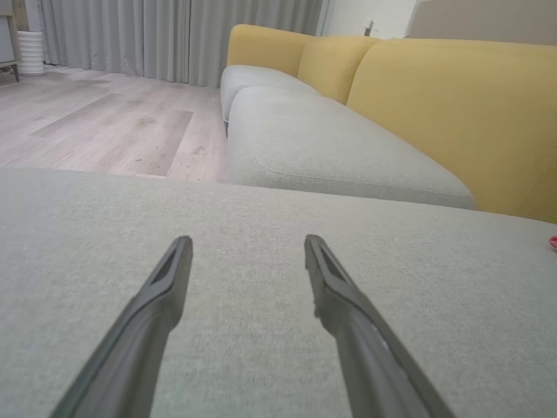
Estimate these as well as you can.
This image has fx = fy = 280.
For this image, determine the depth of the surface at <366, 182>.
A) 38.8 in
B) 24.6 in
B
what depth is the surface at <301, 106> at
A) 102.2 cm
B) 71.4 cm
A
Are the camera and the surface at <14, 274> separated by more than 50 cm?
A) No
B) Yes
A
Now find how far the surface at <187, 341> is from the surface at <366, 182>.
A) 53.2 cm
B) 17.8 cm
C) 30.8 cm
A
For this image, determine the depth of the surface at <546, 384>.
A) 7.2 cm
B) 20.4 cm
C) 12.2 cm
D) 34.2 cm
B
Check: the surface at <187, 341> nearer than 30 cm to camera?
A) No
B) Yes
B
